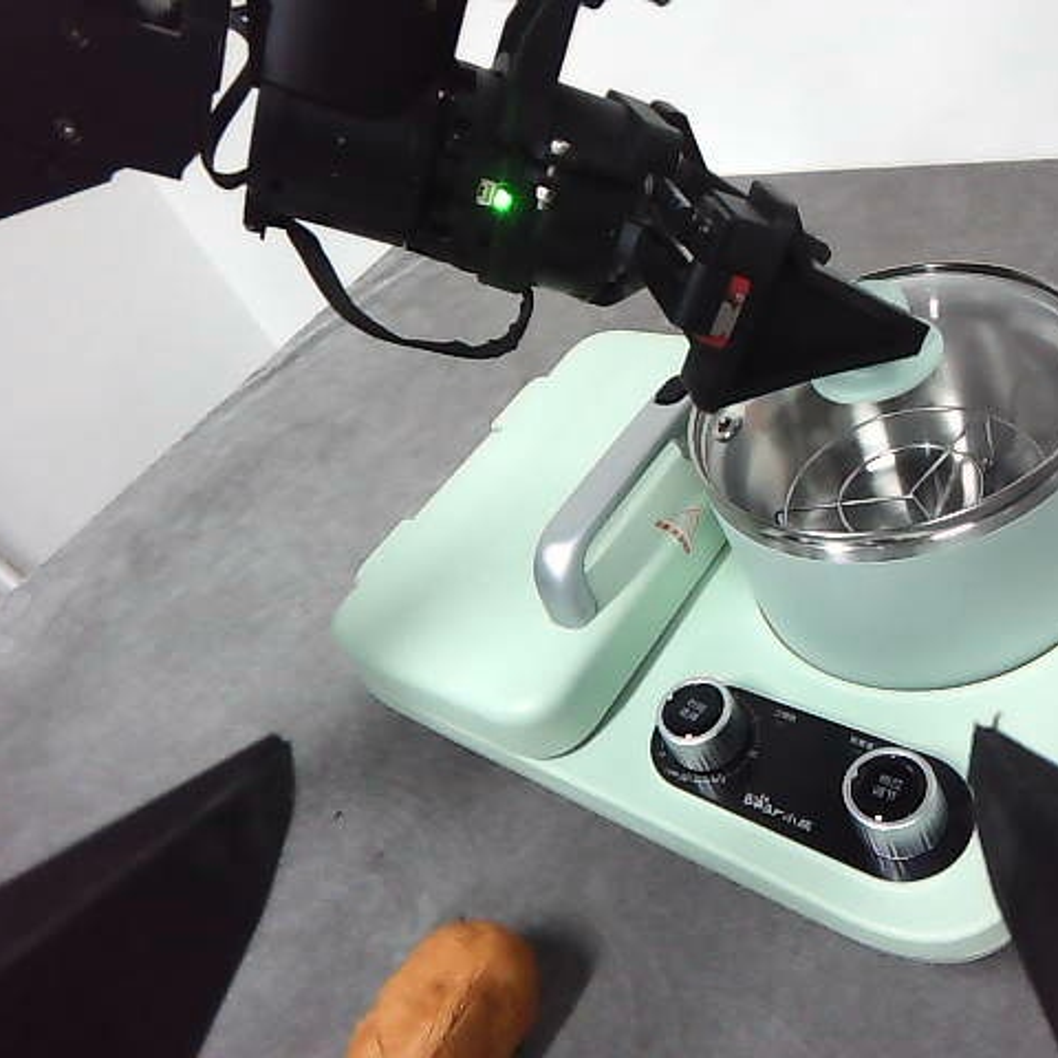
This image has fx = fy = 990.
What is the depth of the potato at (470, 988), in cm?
39.3
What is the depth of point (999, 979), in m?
0.362
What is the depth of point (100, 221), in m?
1.429
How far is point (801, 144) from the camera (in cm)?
83.1
